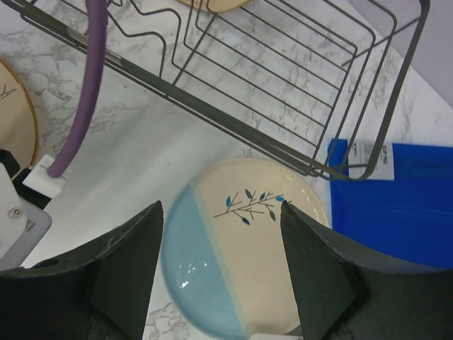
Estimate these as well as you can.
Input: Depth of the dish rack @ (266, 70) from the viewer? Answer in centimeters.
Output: 37.2
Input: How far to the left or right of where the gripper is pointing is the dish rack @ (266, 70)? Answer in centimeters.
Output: right by 5.9
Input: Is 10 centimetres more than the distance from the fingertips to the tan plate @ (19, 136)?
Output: no
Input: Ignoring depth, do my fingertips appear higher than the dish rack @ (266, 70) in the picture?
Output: no
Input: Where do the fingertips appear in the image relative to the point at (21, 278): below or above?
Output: above
